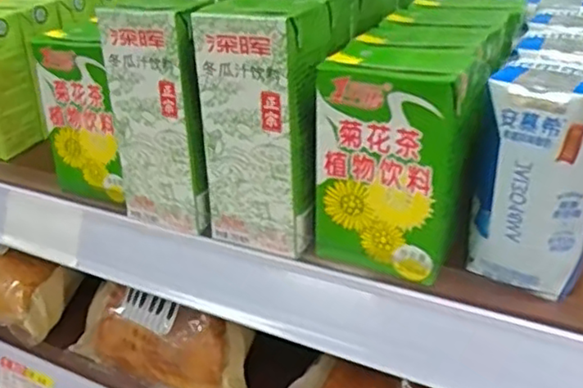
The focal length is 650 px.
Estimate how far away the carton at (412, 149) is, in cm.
32.9
